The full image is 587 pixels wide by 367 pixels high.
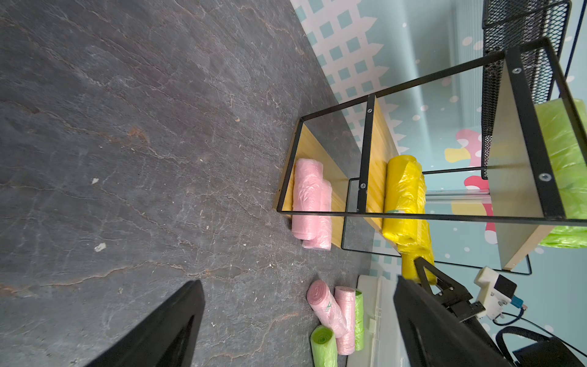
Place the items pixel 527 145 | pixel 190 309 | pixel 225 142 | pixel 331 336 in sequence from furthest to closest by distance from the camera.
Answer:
pixel 331 336
pixel 225 142
pixel 527 145
pixel 190 309

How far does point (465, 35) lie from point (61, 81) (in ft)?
2.227

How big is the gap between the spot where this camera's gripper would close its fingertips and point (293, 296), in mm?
360

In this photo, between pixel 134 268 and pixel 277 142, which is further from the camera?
pixel 277 142

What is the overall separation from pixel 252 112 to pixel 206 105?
0.086 metres

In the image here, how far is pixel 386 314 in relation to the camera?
0.584 meters

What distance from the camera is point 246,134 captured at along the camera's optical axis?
345mm

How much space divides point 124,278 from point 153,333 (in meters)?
0.190

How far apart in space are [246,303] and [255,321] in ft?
0.123

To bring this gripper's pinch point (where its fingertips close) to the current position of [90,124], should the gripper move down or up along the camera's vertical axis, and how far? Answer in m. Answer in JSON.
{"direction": "up", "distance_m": 0.098}

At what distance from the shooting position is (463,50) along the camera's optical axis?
47.5 centimetres

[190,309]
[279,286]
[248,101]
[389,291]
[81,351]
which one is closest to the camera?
[190,309]

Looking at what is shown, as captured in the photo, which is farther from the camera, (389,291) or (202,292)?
(389,291)

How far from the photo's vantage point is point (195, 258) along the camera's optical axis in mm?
263

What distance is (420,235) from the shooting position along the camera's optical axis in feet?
1.187

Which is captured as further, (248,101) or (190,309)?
(248,101)

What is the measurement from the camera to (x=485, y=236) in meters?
0.714

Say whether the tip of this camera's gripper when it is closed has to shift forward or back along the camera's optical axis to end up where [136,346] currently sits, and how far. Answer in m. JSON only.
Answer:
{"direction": "back", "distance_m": 0.031}

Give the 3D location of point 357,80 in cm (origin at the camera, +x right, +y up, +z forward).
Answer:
(18.2, 27.0, 60.8)

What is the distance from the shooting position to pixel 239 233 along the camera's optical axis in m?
0.320

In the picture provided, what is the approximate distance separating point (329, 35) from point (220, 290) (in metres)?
0.588

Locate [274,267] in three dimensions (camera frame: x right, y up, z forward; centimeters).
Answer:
(-3.9, -15.4, 37.6)

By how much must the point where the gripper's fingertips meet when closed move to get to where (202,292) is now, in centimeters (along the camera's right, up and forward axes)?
(-4.7, -0.3, 0.8)

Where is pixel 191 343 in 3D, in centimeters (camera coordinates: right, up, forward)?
(-4.7, -7.0, 9.2)

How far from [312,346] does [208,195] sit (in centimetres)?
38.3

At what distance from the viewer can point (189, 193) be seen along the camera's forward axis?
0.264 metres

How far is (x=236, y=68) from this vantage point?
339 mm
